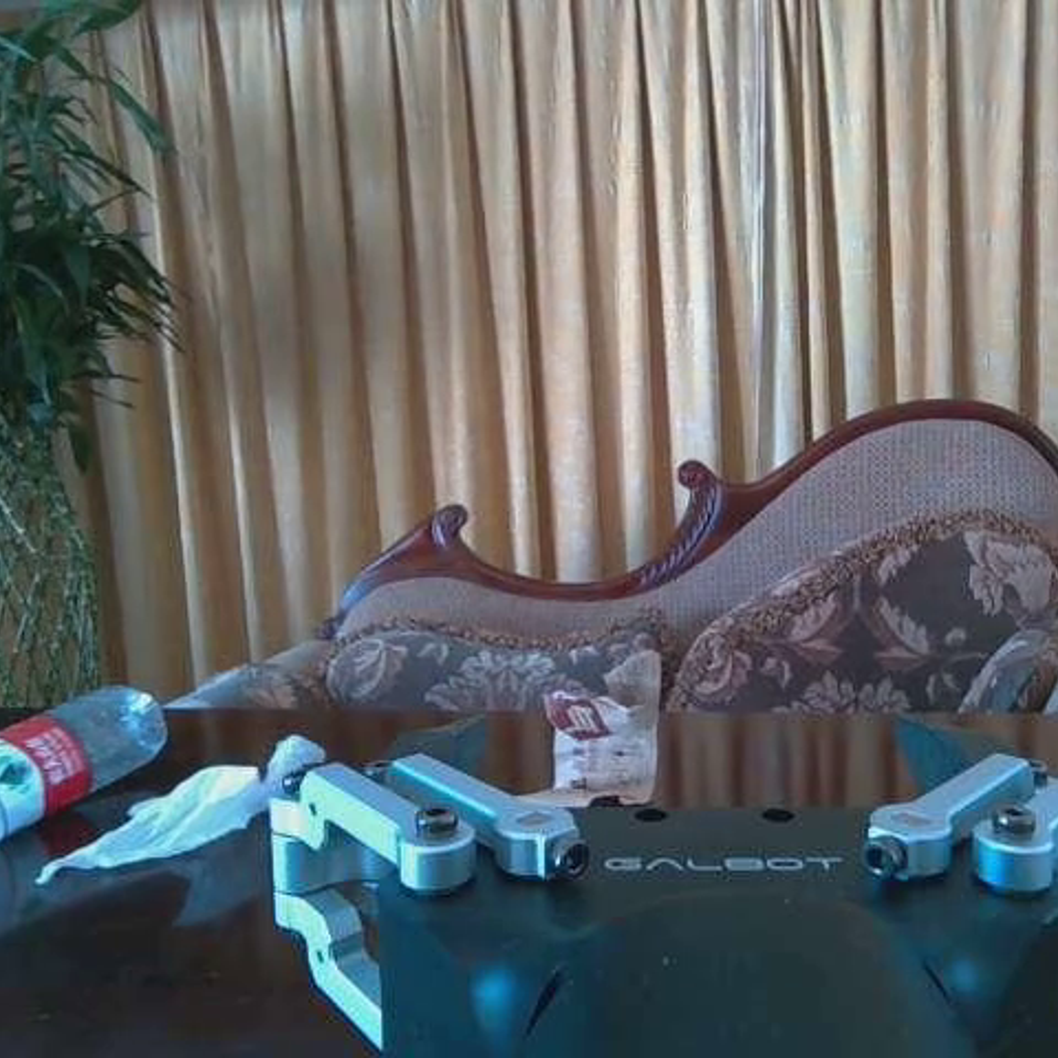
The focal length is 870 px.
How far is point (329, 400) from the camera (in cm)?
253.1
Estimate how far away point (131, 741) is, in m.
0.61
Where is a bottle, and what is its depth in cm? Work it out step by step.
Location: (42, 761)
Endpoints: (31, 718), (69, 805)
Apparent size = sqrt((69 - 31)^2 + (805 - 718)^2) = 95 px
Real size ≈ 6.2 cm
Distance from the camera = focal length * real size / apparent size = 870 * 6.2 / 95 = 56.8 cm
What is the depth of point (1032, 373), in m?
2.30
